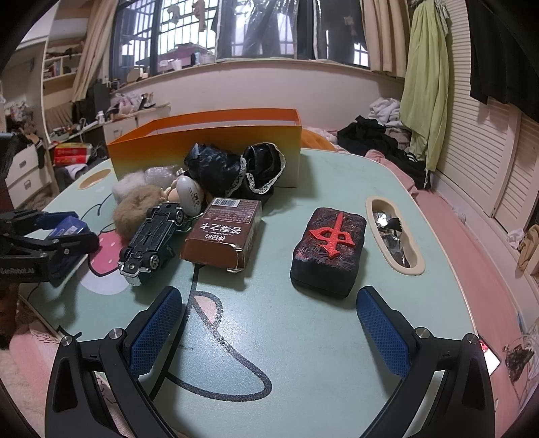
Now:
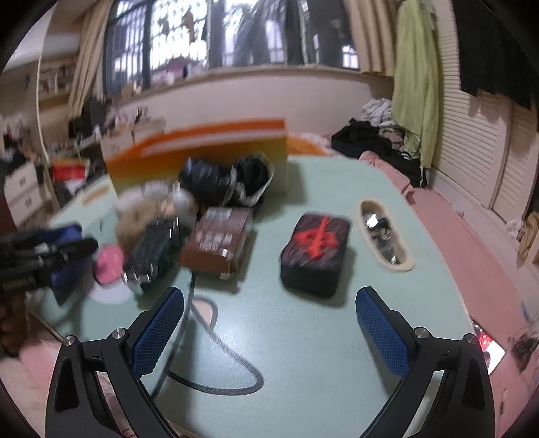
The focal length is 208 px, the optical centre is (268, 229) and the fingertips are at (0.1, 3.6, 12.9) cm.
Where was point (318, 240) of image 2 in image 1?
[334, 238]
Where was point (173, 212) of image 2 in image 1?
[177, 199]
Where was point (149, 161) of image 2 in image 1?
[153, 144]
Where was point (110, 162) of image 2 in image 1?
[112, 144]
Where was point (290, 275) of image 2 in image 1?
[303, 274]
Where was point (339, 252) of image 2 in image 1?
[356, 251]
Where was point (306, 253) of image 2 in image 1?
[322, 251]
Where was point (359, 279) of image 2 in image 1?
[370, 280]
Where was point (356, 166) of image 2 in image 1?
[365, 163]
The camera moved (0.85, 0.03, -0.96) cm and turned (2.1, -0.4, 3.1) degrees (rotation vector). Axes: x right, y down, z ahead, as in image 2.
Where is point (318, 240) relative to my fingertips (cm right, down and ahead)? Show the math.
In image 1: (334, 238)
Lens distortion: small
With the camera's turn undone = (334, 238) rotated by (-2.1, 0.4, -3.1) degrees = (336, 242)
Shift in x = 336 - 318 = 18 px
Pixels from centre = 336 - 268 = 68 px
Depth = (focal length × move right - pixels from centre × move ahead) / shift = (208 × 0.85 - 68 × (-0.96)) / 18 = (176.8 - (-65.28)) / 18 = 242.08 / 18 = 13.4 cm
Right of the camera = (x - centre x) × depth / focal length = (318 - 268) × 13.4 / 208 = 3.2 cm
Down from the camera = (y - centre y) × depth / focal length = (240 - 229) × 13.4 / 208 = 0.7 cm
Offset = (right, down, depth) - fingertips = (3.2, 0.7, 13.4) - (0.1, 3.6, 12.9) = (3.1, -2.9, 0.5) cm
Would the fingertips close on that exact spot? no
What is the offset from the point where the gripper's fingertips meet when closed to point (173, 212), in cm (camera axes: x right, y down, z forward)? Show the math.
In image 1: (177, 199)
Lens distortion: small
With the camera's turn undone = (177, 199) rotated by (-2.1, 0.4, -3.1) degrees = (178, 212)
Shift in x = 178 - 173 = 5 px, too small to triangulate
Depth ≈ 17.7 cm
Right of the camera ≈ -8.7 cm
Down from the camera ≈ -1.6 cm
Offset = (right, down, depth) - fingertips = (-8.7, -1.6, 17.7) - (0.1, 3.6, 12.9) = (-8.8, -5.2, 4.8) cm
Would the fingertips close on that exact spot? no
